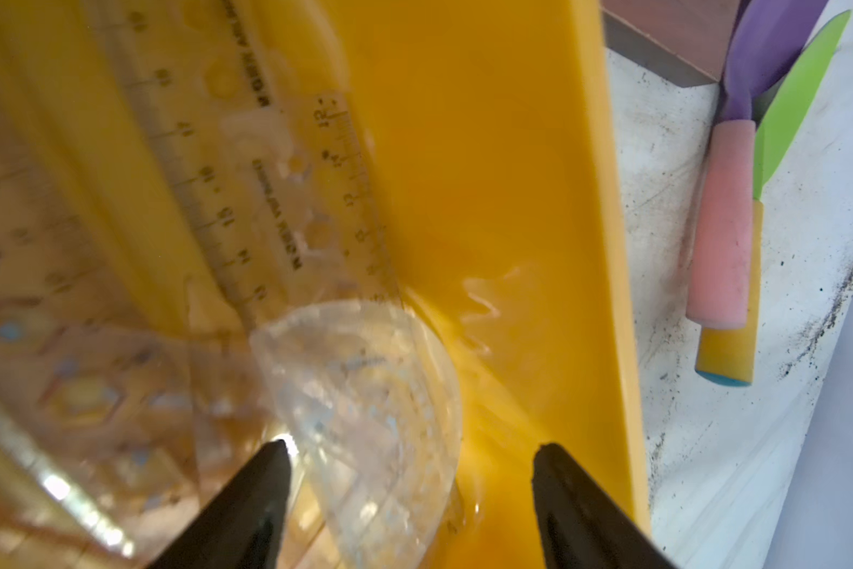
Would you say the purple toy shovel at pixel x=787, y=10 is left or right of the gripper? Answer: Right for the purple toy shovel at pixel x=787, y=10.
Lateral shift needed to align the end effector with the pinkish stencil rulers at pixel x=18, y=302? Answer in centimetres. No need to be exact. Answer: It comes to 8 cm left.
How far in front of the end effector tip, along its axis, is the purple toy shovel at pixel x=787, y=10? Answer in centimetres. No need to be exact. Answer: Roughly 16 cm.
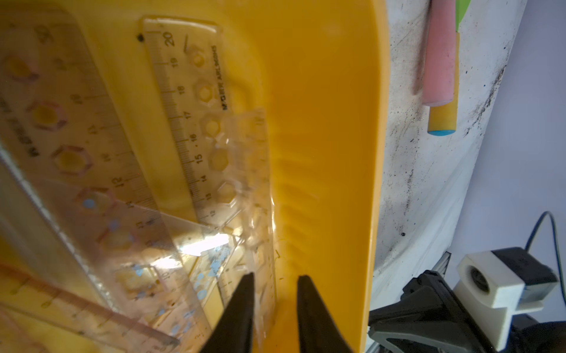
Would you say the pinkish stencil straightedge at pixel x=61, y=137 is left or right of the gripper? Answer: Left for the pinkish stencil straightedge at pixel x=61, y=137.
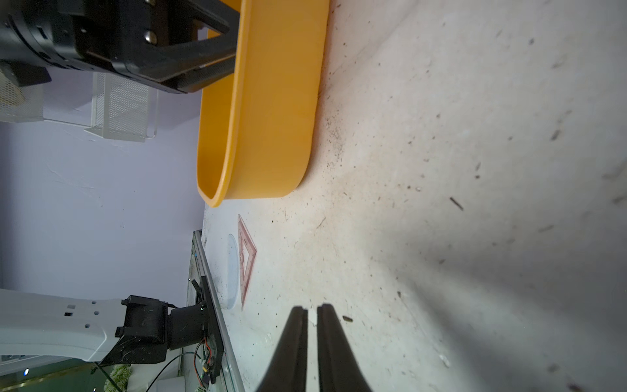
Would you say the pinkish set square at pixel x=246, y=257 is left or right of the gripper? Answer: Left for the pinkish set square at pixel x=246, y=257.
